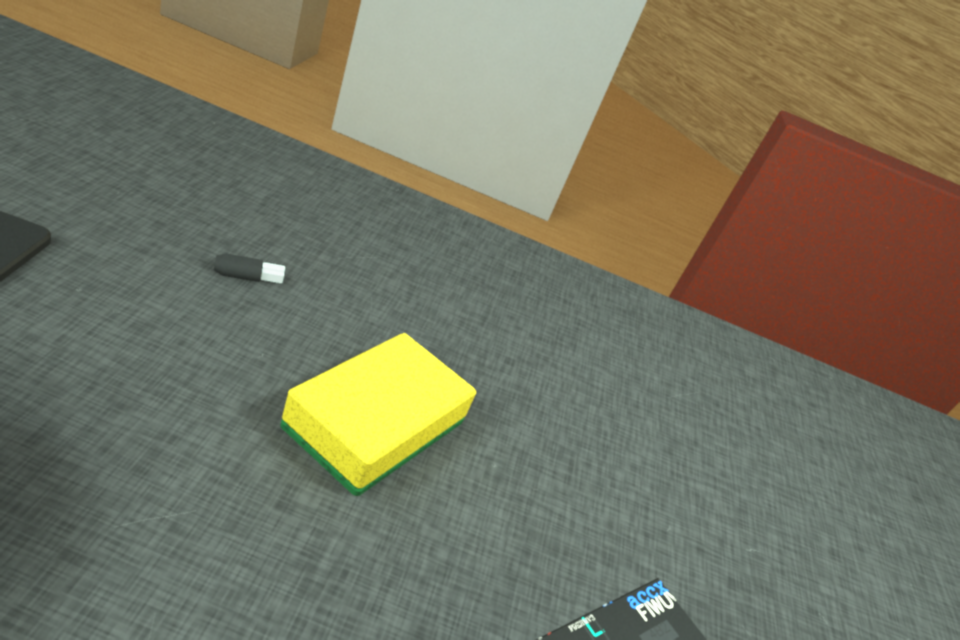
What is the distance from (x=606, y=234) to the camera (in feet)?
8.877

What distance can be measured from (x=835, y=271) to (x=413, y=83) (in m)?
1.611

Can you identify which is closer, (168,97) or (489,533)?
(489,533)

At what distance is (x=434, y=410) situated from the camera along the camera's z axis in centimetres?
43.4

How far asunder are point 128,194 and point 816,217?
108.0 cm

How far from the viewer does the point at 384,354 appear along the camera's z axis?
45.8 centimetres

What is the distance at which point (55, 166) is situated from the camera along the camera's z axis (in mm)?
546

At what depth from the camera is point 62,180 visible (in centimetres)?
53.6

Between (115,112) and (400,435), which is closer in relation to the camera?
(400,435)

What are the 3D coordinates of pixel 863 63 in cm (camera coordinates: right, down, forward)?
(166.5, -111.4, 322.3)

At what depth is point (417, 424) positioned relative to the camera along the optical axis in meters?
0.420

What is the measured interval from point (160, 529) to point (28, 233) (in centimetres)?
23.5

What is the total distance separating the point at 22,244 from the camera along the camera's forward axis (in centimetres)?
45.9

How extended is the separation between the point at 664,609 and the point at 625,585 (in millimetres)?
94

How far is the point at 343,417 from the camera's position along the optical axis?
1.330ft

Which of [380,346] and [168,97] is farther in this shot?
[168,97]

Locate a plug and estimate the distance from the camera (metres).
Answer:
[248, 268], 0.510 metres

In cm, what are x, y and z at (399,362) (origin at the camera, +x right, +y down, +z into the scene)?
(-4.9, 2.6, 45.6)
